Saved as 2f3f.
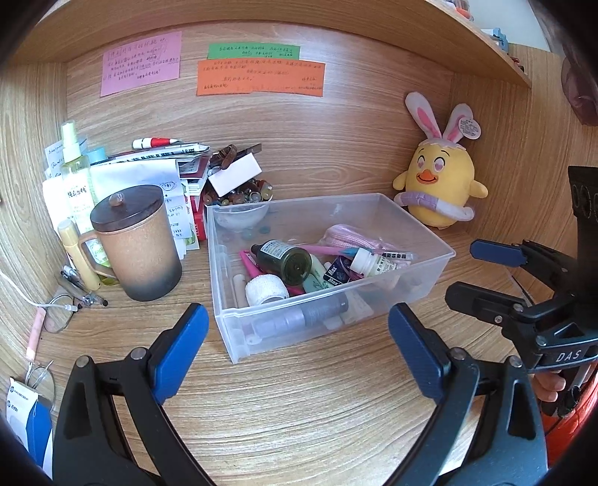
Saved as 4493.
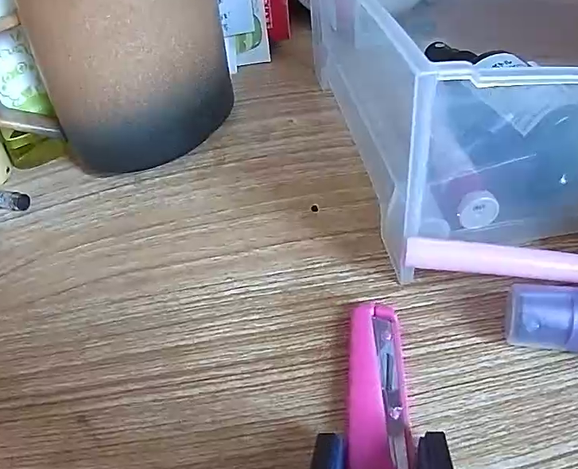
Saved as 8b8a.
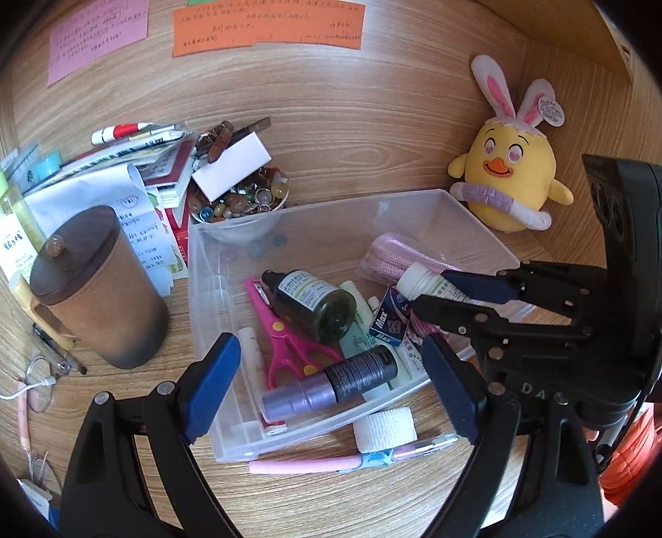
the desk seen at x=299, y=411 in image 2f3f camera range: 6.0 inches
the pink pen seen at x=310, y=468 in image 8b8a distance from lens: 4.6 inches
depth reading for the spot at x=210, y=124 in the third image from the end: 12.4 inches
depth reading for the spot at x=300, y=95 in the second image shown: 10.0 inches
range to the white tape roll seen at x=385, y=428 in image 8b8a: 5.0 inches
